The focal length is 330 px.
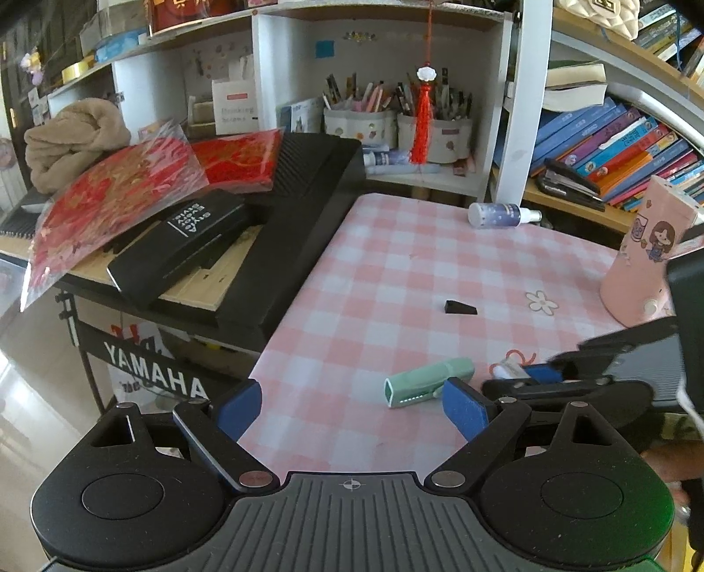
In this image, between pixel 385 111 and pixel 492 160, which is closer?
pixel 492 160

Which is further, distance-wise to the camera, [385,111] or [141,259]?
[385,111]

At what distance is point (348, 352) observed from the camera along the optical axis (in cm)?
26.3

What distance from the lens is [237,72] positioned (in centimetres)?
50.7

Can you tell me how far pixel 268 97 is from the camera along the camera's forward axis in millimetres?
491

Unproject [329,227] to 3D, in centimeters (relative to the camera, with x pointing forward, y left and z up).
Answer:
(37.7, 2.9, 9.0)

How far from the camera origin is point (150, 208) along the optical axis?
353mm

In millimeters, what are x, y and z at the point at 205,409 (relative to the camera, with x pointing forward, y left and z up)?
(92, 47, -33)

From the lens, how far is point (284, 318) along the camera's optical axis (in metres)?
0.289

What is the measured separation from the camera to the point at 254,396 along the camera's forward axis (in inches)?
4.81

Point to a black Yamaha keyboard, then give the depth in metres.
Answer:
(282, 220), 0.342 metres

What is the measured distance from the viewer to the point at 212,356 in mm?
1055

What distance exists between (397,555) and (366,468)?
0.545 feet

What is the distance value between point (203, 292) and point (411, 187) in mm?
372

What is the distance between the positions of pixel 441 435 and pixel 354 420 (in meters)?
0.062

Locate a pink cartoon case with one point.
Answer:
[647,260]

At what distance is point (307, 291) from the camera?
1.033 feet

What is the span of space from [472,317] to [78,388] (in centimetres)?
150.1

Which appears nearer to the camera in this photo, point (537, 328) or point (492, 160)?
point (537, 328)
